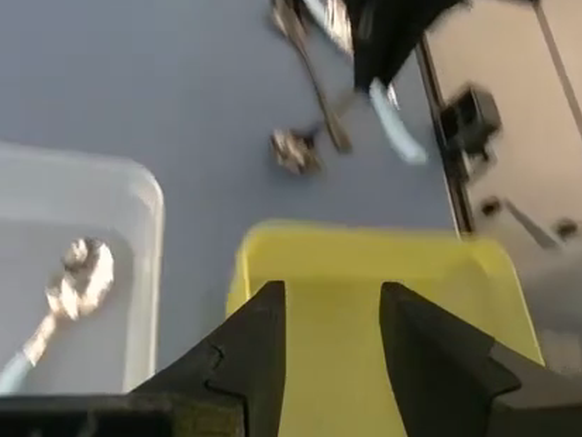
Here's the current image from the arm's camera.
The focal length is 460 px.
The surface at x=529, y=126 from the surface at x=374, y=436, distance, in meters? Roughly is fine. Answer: Just about 2.01 metres.
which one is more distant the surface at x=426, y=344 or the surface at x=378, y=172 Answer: It would be the surface at x=378, y=172.
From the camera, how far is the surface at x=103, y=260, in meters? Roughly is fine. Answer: Depth: 0.26 metres.
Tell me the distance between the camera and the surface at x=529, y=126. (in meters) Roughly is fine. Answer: The surface at x=529, y=126 sits about 1.96 metres away.
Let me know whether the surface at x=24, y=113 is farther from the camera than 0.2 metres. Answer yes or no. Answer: Yes.
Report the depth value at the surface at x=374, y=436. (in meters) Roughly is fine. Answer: The depth is 0.29 metres.
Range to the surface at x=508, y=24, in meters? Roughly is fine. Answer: I'd say 2.26 metres.
